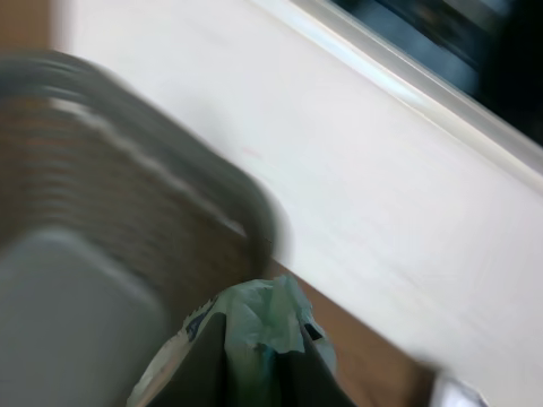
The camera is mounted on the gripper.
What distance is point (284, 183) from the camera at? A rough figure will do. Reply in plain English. Estimated at 55 cm.
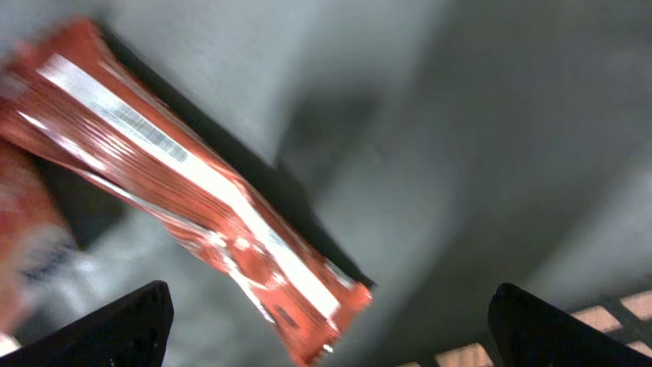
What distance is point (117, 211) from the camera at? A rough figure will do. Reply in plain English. Estimated at 15 cm.
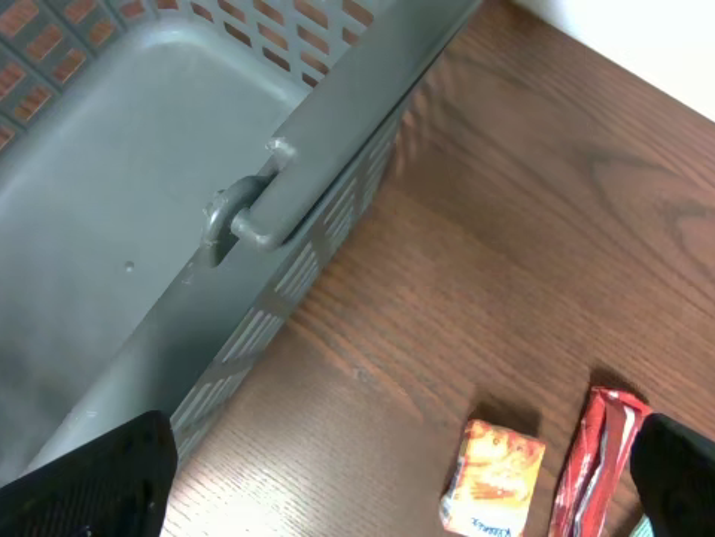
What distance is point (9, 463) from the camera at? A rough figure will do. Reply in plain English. Estimated at 31 cm.
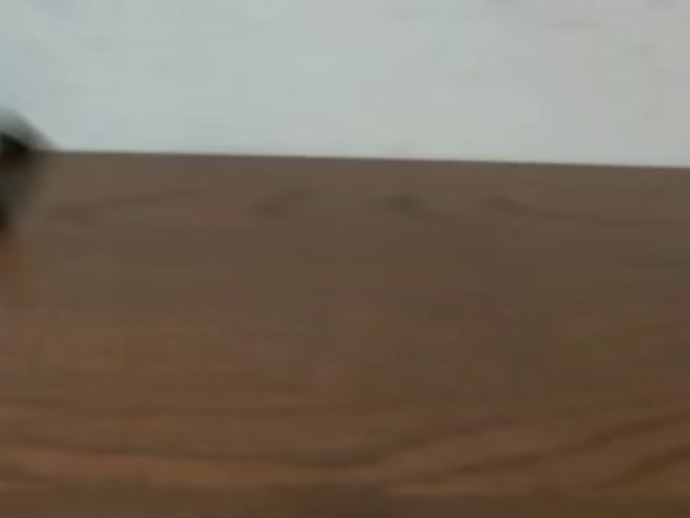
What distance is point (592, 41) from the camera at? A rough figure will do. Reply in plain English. Estimated at 59 cm.
